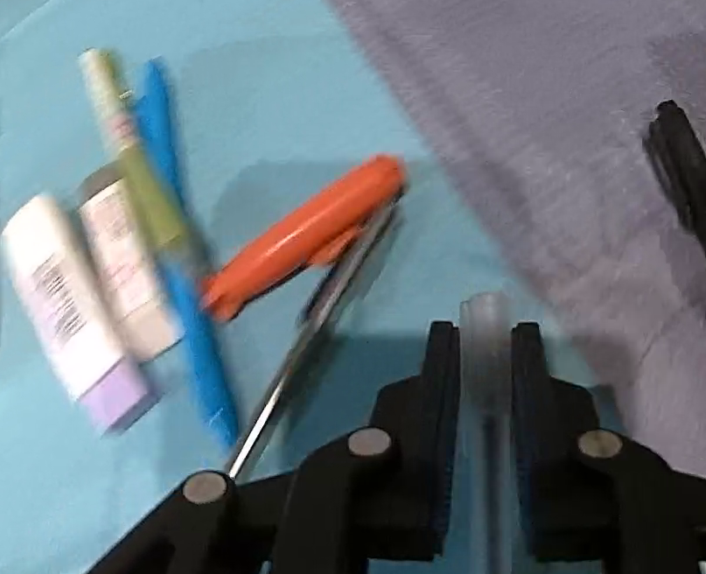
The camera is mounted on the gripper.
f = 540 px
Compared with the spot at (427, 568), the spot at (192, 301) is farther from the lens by 1.0in.
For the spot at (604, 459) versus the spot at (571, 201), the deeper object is the spot at (571, 201).
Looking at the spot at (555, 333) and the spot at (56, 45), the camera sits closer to the spot at (555, 333).
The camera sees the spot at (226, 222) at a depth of 6.4in.
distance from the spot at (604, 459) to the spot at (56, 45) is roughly 10.3in
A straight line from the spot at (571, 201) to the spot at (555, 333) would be 1.6in long.
